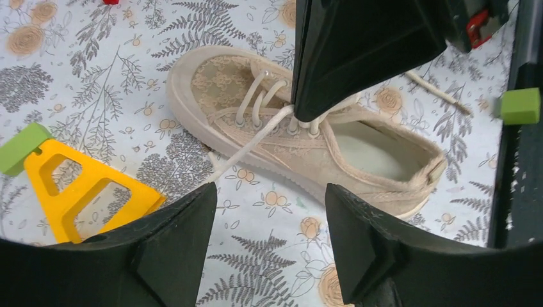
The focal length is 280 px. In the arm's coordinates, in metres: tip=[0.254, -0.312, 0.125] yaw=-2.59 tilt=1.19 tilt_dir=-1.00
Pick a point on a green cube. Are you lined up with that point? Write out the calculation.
Green cube: pixel (23, 144)
Spot straight below the gripper: (273, 214)
Offset right in the picture: about -0.241 m
Offset up in the picture: about 0.063 m
Picture right, in the arm's axes = (cos(yaw), sin(yaw)) = (cos(-2.59), sin(-2.59)) = (-0.852, -0.524)
Picture up, in the arm's axes = (-sin(yaw), cos(yaw)) = (0.524, -0.852)
Move = offset right * picture right + offset up * picture up = -0.241 * (-0.852, -0.524) + 0.063 * (0.524, -0.852) = (0.238, 0.073) m
Goal = tip + move = (0.254, -0.312) + (0.238, 0.073) = (0.492, -0.239) m
Distance to move = sqrt(0.238^2 + 0.073^2) = 0.249 m
Lined up (within 0.02 m)? 0.249 >= 0.02, so no
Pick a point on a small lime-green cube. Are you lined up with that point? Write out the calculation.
Small lime-green cube: pixel (521, 100)
Spot straight below the gripper: (273, 214)
Offset right in the picture: about 0.239 m
Offset up in the picture: about 0.106 m
Picture right, in the arm's axes = (cos(yaw), sin(yaw)) = (cos(-2.59), sin(-2.59)) = (-0.852, -0.524)
Picture up, in the arm's axes = (-sin(yaw), cos(yaw)) = (0.524, -0.852)
Move = offset right * picture right + offset up * picture up = 0.239 * (-0.852, -0.524) + 0.106 * (0.524, -0.852) = (-0.148, -0.216) m
Goal = tip + move = (0.254, -0.312) + (-0.148, -0.216) = (0.106, -0.528) m
Distance to move = sqrt((-0.148)^2 + (-0.216)^2) = 0.262 m
Lined up (within 0.02 m)? 0.262 >= 0.02, so no
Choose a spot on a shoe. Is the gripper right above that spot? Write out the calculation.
Shoe: pixel (349, 149)
Spot straight below the gripper: (273, 214)
Offset right in the picture: about 0.065 m
Offset up in the picture: about 0.049 m
Picture right, in the arm's axes = (cos(yaw), sin(yaw)) = (cos(-2.59), sin(-2.59)) = (-0.852, -0.524)
Picture up, in the arm's axes = (-sin(yaw), cos(yaw)) = (0.524, -0.852)
Move = offset right * picture right + offset up * picture up = 0.065 * (-0.852, -0.524) + 0.049 * (0.524, -0.852) = (-0.030, -0.076) m
Goal = tip + move = (0.254, -0.312) + (-0.030, -0.076) = (0.224, -0.388) m
Distance to move = sqrt((-0.030)^2 + (-0.076)^2) = 0.082 m
Lined up (within 0.02 m)? 0.082 >= 0.02, so no
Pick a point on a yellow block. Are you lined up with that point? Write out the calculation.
Yellow block: pixel (63, 204)
Spot straight below the gripper: (273, 214)
Offset right in the picture: about -0.189 m
Offset up in the picture: about 0.005 m
Picture right, in the arm's axes = (cos(yaw), sin(yaw)) = (cos(-2.59), sin(-2.59)) = (-0.852, -0.524)
Picture up, in the arm's axes = (-sin(yaw), cos(yaw)) = (0.524, -0.852)
Move = offset right * picture right + offset up * picture up = -0.189 * (-0.852, -0.524) + 0.005 * (0.524, -0.852) = (0.164, 0.095) m
Goal = tip + move = (0.254, -0.312) + (0.164, 0.095) = (0.418, -0.217) m
Distance to move = sqrt(0.164^2 + 0.095^2) = 0.190 m
Lined up (within 0.02 m)? 0.190 >= 0.02, so no
